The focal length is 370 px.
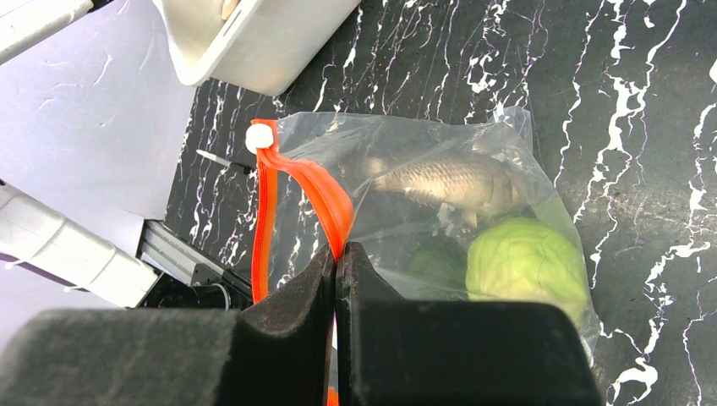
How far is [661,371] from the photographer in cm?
27.0

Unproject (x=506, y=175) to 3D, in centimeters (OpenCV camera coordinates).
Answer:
(13.9, -2.9, 34.3)

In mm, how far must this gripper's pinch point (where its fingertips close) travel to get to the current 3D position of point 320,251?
16

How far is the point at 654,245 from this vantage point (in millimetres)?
281

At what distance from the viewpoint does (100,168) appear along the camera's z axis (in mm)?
671

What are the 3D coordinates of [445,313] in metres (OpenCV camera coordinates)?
(0.008, 0.010, 0.036)

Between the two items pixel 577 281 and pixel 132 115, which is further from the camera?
pixel 132 115

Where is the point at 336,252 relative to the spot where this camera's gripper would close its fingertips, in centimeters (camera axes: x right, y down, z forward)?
(0.0, -0.1, -1.9)

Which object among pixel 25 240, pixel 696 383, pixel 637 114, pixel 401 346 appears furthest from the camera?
pixel 25 240

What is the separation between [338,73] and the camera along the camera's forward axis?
1.637 feet

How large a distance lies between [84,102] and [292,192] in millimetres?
426

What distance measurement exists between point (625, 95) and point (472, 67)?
0.143 m

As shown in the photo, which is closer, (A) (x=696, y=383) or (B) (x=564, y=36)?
(A) (x=696, y=383)

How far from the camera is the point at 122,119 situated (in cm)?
67.6

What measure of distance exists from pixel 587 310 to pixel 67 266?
0.518 m

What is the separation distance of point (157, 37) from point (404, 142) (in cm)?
55.6

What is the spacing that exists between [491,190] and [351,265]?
0.264 metres

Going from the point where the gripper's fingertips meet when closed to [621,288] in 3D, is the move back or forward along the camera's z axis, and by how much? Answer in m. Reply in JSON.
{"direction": "forward", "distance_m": 0.141}

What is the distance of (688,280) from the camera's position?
268 millimetres

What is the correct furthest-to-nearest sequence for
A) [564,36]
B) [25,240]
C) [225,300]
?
[225,300], [25,240], [564,36]

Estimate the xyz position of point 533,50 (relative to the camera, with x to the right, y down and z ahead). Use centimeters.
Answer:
(16.9, -15.2, 35.3)

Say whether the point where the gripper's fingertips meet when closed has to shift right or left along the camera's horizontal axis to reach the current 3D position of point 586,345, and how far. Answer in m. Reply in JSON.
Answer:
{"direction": "right", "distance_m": 0.029}

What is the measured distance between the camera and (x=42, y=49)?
0.569 metres

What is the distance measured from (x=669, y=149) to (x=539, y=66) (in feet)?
0.428

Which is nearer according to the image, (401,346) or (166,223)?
(401,346)

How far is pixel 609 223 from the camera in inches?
11.81

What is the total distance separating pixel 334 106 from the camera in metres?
0.496
